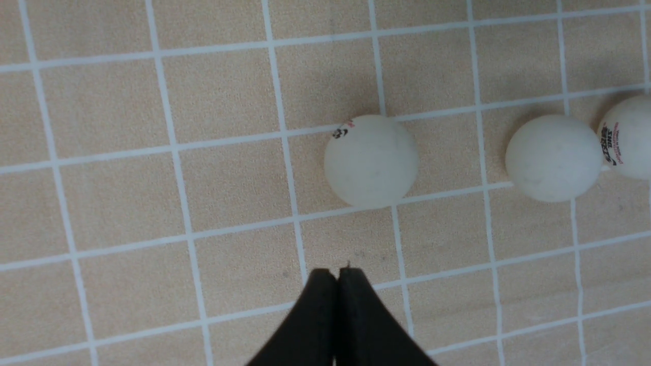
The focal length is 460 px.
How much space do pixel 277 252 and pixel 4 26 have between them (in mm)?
142

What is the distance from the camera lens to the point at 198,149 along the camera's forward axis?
0.649 ft

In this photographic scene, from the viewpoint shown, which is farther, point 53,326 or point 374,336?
point 53,326

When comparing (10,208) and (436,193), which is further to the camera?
(436,193)

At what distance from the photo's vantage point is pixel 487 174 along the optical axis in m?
0.23

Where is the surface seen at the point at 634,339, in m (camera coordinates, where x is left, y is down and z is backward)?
(-0.168, 0.083, -0.252)

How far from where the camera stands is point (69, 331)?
19.5cm

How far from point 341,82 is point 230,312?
115mm

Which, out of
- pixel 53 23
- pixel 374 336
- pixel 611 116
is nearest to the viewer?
pixel 374 336

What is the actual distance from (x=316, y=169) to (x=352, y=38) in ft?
0.20

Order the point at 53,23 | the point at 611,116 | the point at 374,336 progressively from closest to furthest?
the point at 374,336 < the point at 53,23 < the point at 611,116

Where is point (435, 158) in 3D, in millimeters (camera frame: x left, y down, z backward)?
(-51, -15, -219)

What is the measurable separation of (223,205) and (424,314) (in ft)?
0.36

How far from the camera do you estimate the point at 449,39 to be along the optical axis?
0.21 m

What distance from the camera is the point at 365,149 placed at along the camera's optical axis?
0.580 ft

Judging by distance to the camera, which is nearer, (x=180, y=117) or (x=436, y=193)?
(x=180, y=117)

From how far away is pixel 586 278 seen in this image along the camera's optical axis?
242mm

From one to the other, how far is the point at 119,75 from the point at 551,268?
223 millimetres

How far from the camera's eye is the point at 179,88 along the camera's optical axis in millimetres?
194

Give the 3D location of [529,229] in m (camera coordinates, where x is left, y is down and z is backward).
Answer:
(-0.102, 0.020, -0.233)

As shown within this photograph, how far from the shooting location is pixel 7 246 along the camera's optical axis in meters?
0.19

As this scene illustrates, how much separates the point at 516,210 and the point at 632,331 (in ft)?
0.33

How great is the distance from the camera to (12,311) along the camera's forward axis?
0.622ft
